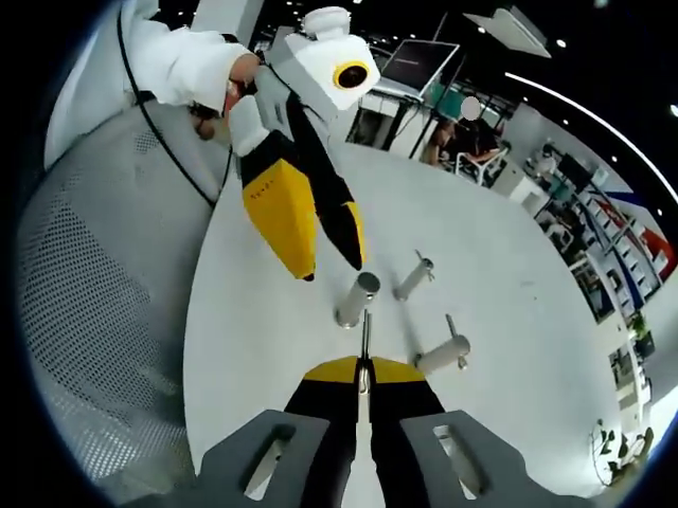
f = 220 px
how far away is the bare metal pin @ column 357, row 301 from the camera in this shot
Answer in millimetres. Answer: 175 mm
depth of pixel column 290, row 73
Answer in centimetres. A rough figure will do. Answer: 10 cm
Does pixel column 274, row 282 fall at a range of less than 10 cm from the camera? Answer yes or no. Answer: no
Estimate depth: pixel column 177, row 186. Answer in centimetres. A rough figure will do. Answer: 19 cm
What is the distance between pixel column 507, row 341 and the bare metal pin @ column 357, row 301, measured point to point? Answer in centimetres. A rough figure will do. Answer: 26 cm
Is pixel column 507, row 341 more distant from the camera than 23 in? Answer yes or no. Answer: no
